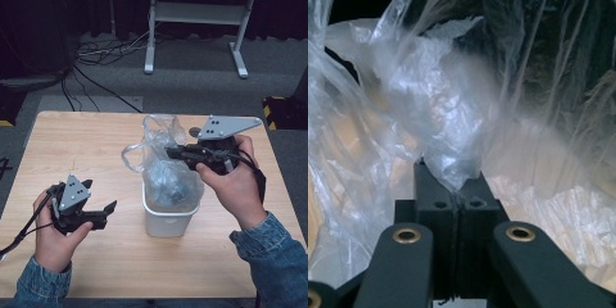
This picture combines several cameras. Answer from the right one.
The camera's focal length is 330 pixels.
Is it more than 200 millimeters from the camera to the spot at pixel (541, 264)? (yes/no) no
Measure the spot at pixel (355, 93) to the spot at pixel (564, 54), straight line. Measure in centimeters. Close to 7.5 centimeters.
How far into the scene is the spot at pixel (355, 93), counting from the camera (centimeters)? Depth: 11.8 centimeters.
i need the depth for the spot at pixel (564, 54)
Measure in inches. Approximately 4.8 inches.
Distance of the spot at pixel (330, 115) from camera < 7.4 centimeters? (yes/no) no
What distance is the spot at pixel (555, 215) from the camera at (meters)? Around 0.155 meters.
